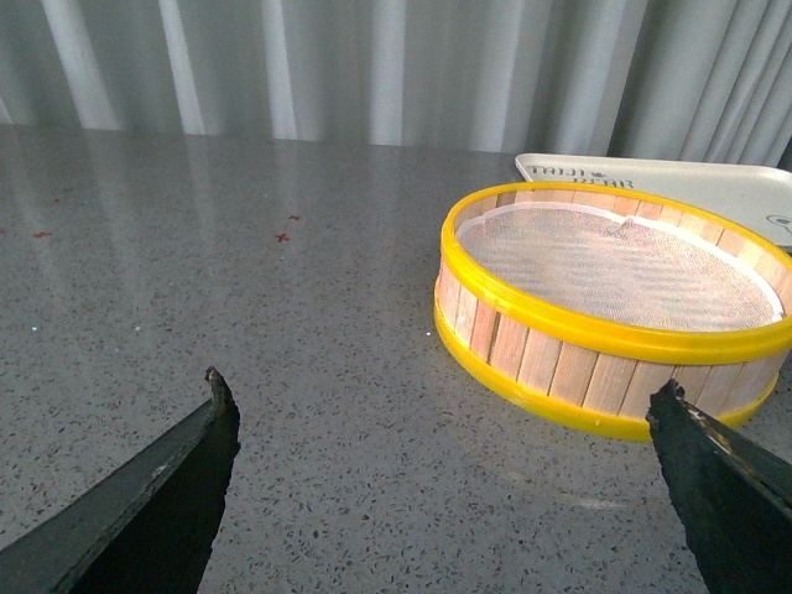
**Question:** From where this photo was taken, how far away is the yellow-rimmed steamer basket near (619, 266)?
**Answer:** roughly 36.7 centimetres

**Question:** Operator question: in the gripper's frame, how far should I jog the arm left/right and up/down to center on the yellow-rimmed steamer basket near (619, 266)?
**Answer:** 15.8 centimetres to the right, 9.0 centimetres down

